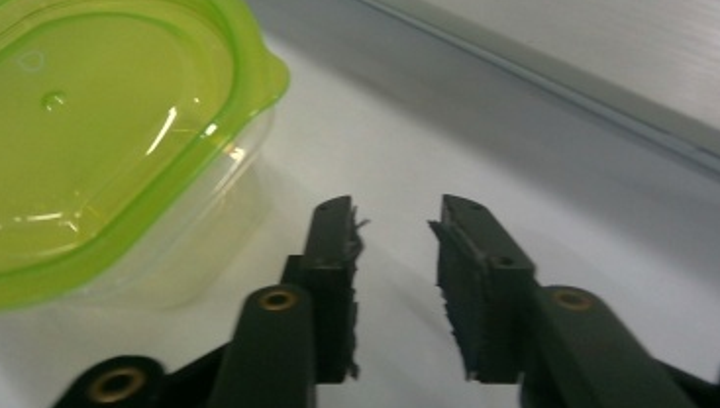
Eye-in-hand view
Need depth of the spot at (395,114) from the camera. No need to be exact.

0.17 m

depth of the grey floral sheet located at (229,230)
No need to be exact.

not in view

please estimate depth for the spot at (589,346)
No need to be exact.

0.06 m

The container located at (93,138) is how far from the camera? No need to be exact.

0.16 m

